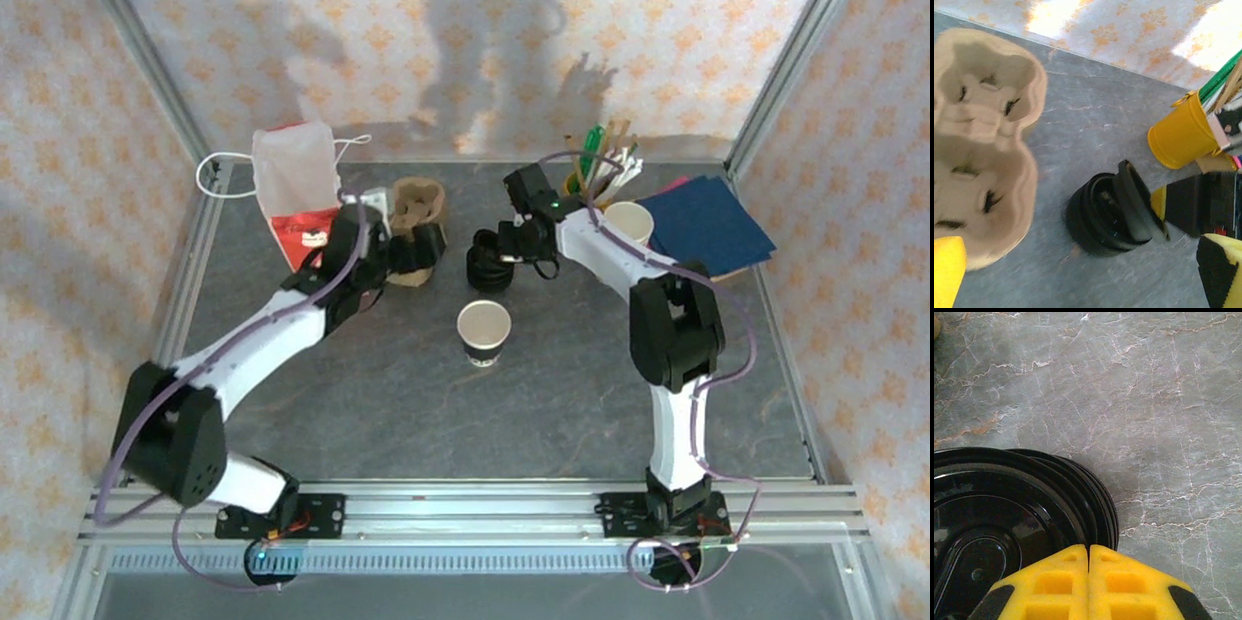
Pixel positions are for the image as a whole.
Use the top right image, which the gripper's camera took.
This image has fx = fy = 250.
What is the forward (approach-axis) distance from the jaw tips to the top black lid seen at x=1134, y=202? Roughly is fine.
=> ~5 inches
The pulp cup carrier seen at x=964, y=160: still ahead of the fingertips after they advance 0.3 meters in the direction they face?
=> No
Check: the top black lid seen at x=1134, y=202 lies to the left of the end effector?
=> No
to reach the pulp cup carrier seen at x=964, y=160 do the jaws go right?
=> No
